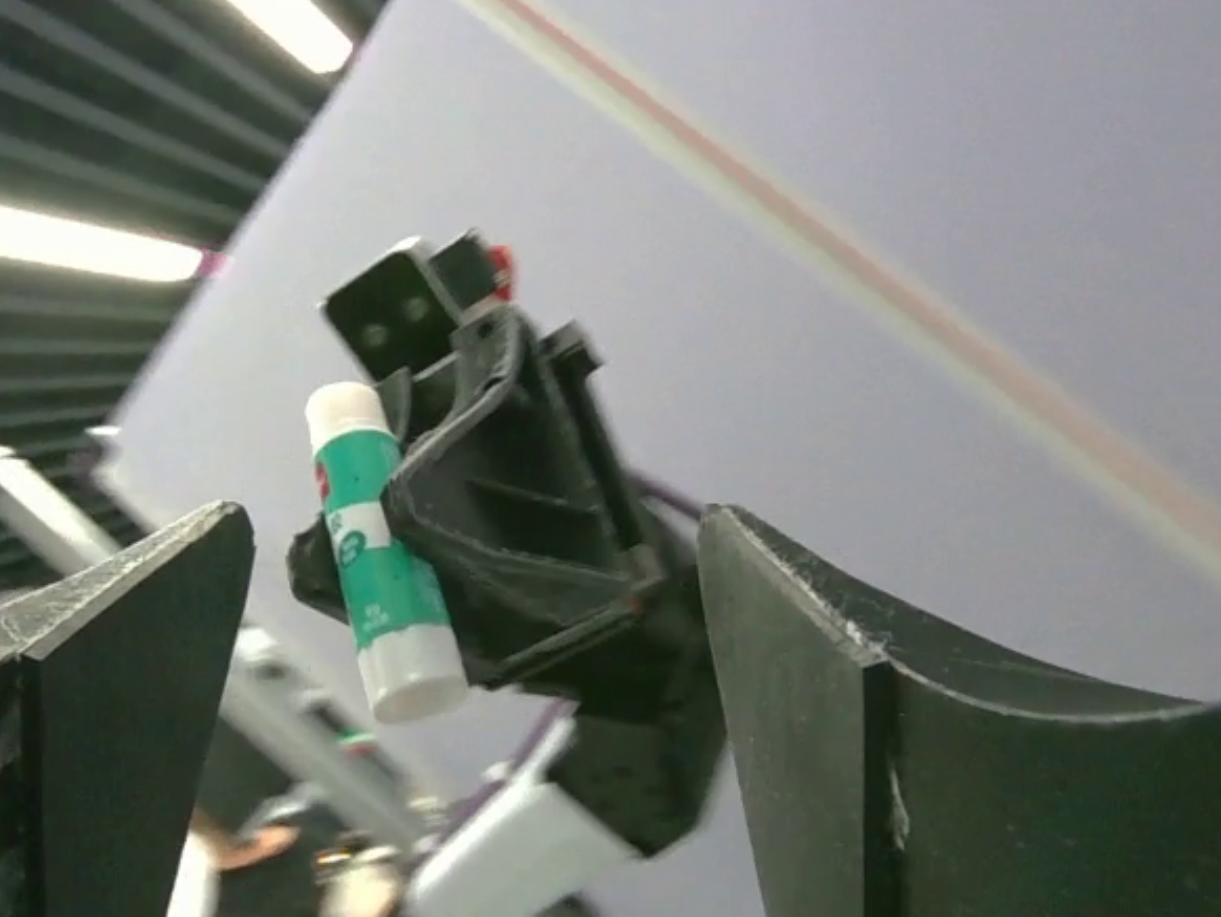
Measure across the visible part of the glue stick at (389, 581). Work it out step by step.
True span ~ 7.6 cm
Opposite edges: (340, 383), (423, 717)
Span in pixels = sqrt((423 - 340)**2 + (717 - 383)**2) = 344 px
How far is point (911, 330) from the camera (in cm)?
46.9
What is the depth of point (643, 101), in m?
0.47
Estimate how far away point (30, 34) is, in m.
2.15
